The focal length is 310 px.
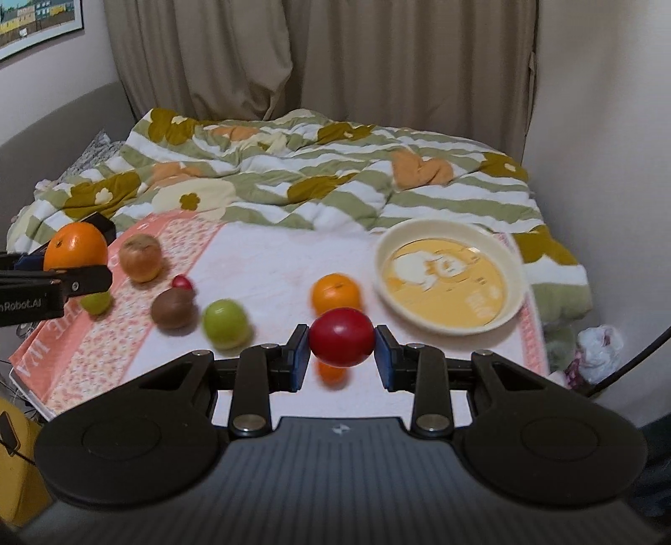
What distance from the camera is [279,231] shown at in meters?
0.479

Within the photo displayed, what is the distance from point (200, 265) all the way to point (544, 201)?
1.197 metres

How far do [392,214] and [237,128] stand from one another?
2.479 feet

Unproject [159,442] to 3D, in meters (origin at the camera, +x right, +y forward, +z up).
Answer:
(-0.034, 0.045, -0.035)

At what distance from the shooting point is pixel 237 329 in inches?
12.10

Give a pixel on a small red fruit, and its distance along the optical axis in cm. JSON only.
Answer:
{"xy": [183, 283], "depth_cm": 36.8}

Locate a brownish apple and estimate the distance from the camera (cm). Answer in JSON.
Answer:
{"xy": [141, 257], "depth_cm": 36.4}

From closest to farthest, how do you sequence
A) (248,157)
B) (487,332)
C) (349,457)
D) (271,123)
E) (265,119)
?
(349,457) → (487,332) → (248,157) → (271,123) → (265,119)

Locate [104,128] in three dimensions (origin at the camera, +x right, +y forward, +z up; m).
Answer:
(-1.240, 1.196, 0.685)

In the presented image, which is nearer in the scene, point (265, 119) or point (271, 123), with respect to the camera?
point (271, 123)

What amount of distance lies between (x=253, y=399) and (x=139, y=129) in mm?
1403

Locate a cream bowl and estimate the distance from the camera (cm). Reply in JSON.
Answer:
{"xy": [510, 268], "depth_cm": 37.8}

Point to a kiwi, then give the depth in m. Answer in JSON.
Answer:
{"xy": [173, 308], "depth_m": 0.322}

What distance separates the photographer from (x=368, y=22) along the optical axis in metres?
1.090

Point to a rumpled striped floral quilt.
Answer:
(336, 176)

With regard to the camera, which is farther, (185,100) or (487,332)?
(185,100)

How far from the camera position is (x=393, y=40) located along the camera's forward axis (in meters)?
1.135

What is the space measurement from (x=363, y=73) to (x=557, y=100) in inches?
34.01

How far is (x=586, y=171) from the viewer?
72.8 cm

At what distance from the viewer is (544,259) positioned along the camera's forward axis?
53.5 cm

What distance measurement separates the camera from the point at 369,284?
0.394 metres

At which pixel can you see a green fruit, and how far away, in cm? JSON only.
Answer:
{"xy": [225, 324], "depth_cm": 30.1}

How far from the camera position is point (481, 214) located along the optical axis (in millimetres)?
808
